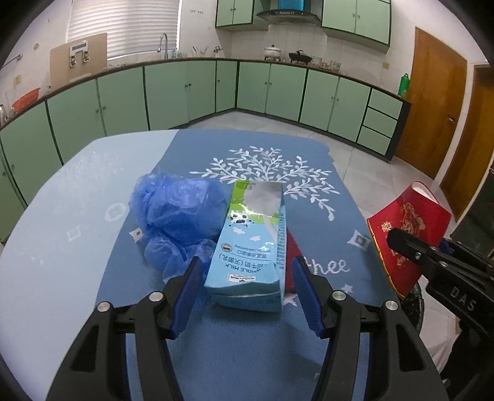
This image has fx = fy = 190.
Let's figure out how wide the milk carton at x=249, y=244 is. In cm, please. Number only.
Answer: 5
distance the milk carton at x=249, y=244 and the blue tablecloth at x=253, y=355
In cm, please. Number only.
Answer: 9
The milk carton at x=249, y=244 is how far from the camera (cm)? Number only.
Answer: 15
